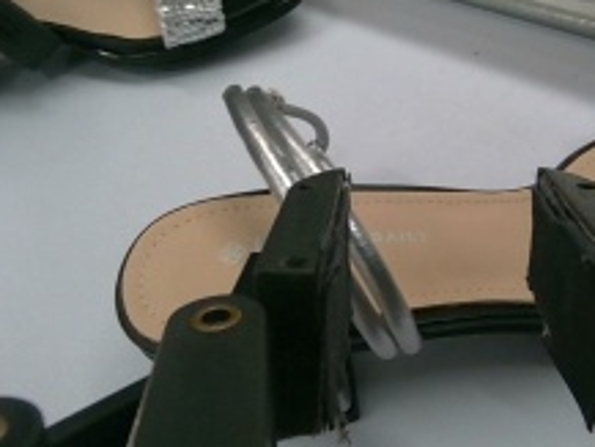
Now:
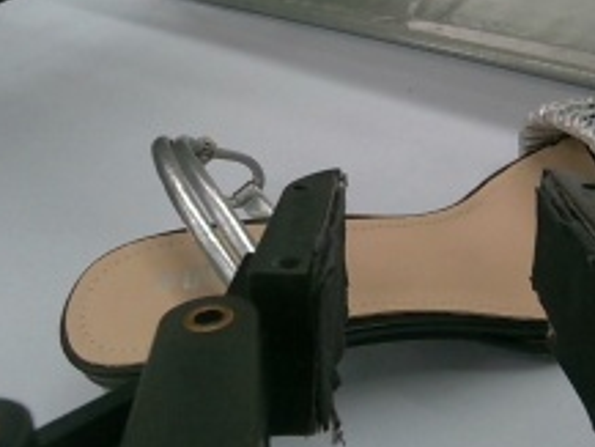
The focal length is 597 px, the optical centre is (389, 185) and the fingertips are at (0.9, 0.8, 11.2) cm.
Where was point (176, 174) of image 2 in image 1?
[258, 129]
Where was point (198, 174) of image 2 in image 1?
[283, 129]
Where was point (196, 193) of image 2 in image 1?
[278, 150]
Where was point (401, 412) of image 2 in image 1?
[475, 405]
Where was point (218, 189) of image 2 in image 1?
[303, 144]
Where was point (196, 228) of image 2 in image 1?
[278, 189]
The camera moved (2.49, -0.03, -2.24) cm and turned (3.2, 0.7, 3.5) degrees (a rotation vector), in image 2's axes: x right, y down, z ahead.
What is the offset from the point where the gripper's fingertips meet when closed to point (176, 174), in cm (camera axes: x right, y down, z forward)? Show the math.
In image 1: (258, 129)
Lens distortion: small
With the camera's turn undone = (258, 129) rotated by (-3.2, -0.7, -3.5) degrees = (249, 171)
Shift in x = 249 - 176 = 73 px
Pixels from centre = 249 - 389 = -140 px
Depth = (focal length × move right - pixels from centre × move ahead) / shift = (597 × 2.49 - (-140) × (-2.24)) / 73 = (1486.53 - 313.6) / 73 = 1172.93 / 73 = 16.1 cm
Right of the camera = (x - centre x) × depth / focal length = (176 - 389) × 16.1 / 597 = -5.7 cm
Down from the camera = (y - centre y) × depth / focal length = (174 - 185) × 16.1 / 597 = -0.3 cm
From the fingertips = (right, down, depth) - fingertips = (-5.7, -0.3, 16.1) - (0.9, 0.8, 11.2) = (-6.6, -1.1, 4.9) cm
If I closed now, would that point be between the fingertips? no
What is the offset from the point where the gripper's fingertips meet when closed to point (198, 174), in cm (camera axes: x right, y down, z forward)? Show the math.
In image 1: (283, 129)
Lens distortion: small
With the camera's turn undone = (283, 129) rotated by (-3.2, -0.7, -3.5) degrees = (274, 169)
Shift in x = 274 - 198 = 76 px
Pixels from centre = 274 - 389 = -115 px
Depth = (focal length × move right - pixels from centre × move ahead) / shift = (597 × 2.49 - (-115) × (-2.24)) / 76 = (1486.53 - 257.6) / 76 = 1228.93 / 76 = 16.2 cm
Right of the camera = (x - centre x) × depth / focal length = (198 - 389) × 16.2 / 597 = -5.2 cm
Down from the camera = (y - centre y) × depth / focal length = (174 - 185) × 16.2 / 597 = -0.3 cm
From the fingertips = (right, down, depth) - fingertips = (-5.2, -0.3, 16.2) - (0.9, 0.8, 11.2) = (-6.1, -1.1, 5.0) cm
If I closed now, would that point be between the fingertips? no
